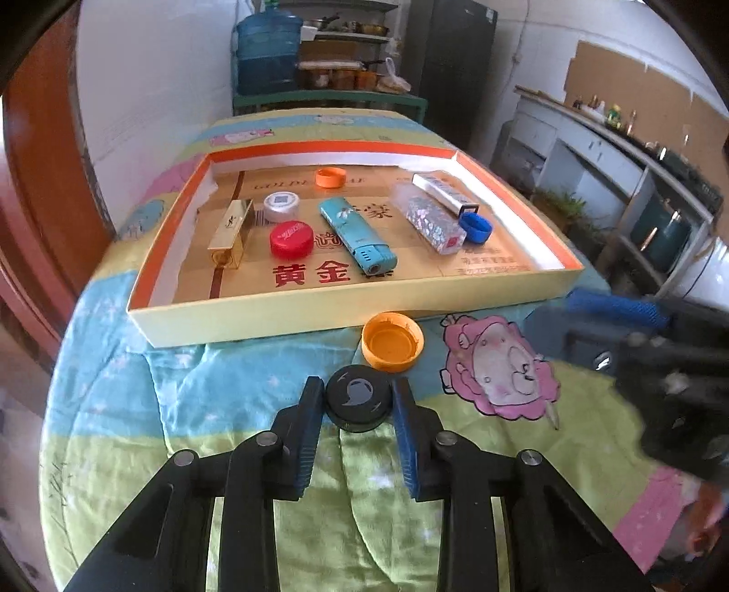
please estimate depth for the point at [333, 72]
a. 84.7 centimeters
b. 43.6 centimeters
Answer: a.
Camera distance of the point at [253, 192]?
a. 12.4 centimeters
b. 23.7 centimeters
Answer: b.
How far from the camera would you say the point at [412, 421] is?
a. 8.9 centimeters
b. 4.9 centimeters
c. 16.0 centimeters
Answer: a.
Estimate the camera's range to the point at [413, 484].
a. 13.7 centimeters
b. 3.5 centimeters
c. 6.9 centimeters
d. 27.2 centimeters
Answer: c.
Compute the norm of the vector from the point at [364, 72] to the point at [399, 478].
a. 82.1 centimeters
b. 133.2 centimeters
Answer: b.
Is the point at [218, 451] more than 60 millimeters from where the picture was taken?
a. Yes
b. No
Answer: a.
